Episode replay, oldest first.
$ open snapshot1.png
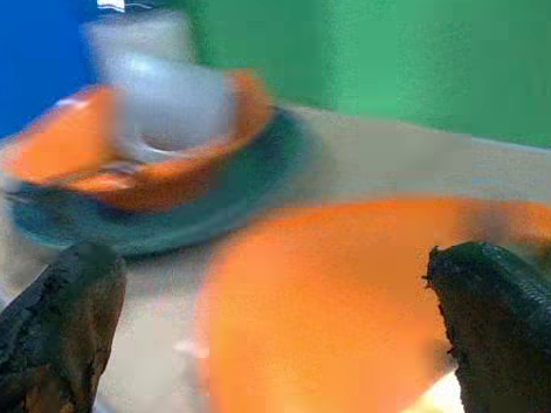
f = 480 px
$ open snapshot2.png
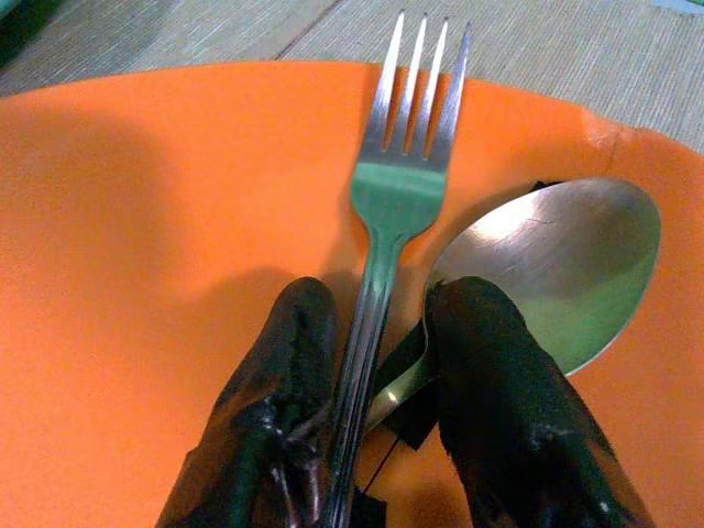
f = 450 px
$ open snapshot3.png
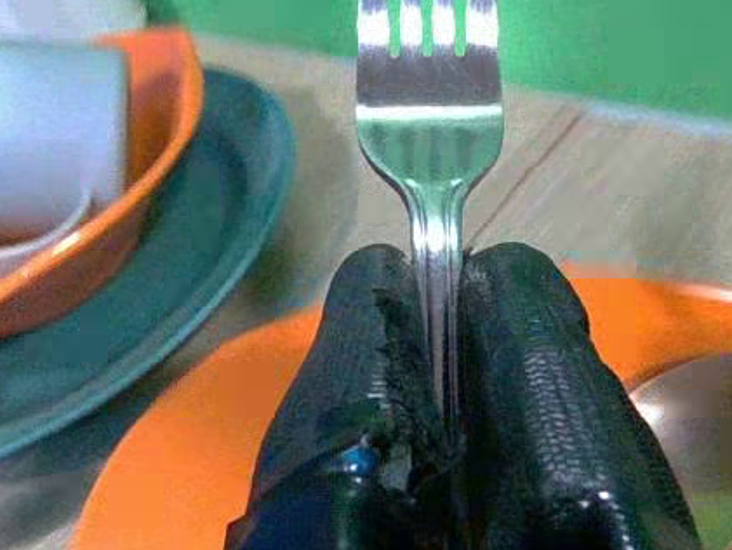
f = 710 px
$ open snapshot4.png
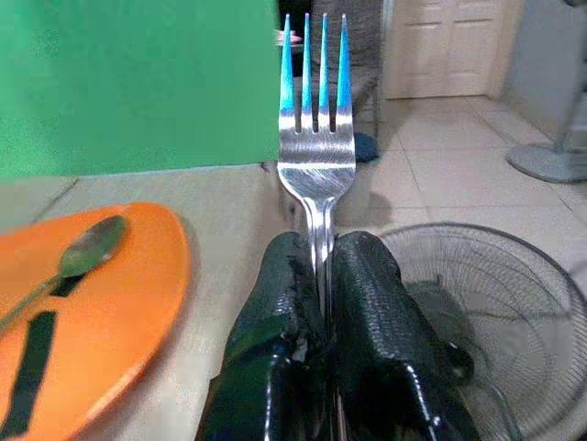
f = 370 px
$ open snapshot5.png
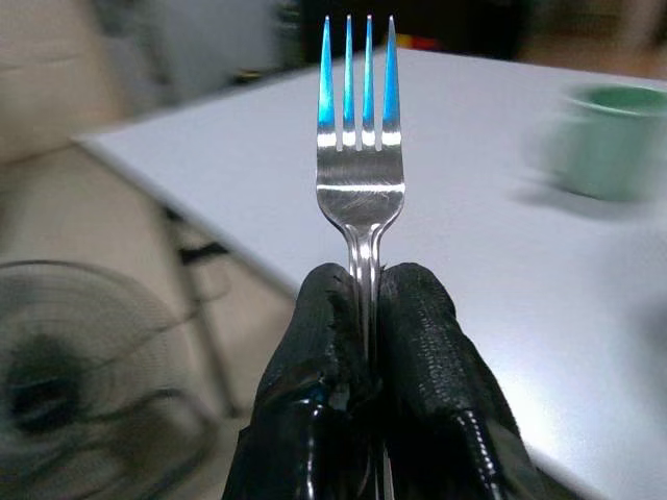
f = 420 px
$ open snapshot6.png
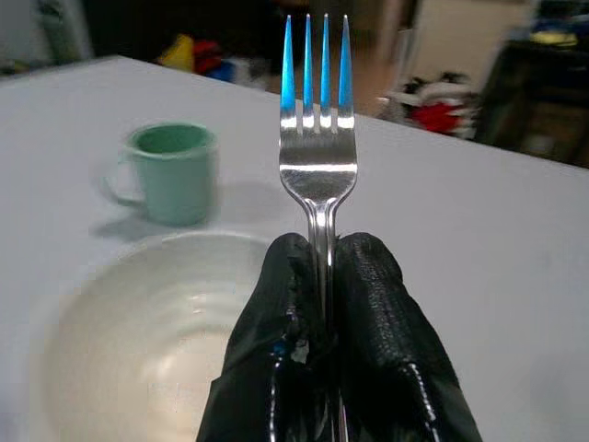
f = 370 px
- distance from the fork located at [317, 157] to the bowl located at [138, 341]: 7.0 inches
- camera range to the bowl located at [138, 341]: 9.0 inches
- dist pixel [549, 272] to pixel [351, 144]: 12.7 inches
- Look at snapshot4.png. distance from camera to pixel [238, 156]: 15.6 inches
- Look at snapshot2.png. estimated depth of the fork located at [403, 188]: 4.5 inches
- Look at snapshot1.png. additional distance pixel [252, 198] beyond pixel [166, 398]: 4.1 inches
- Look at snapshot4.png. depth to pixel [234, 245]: 11.9 inches
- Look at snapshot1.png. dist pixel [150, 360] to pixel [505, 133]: 11.8 inches
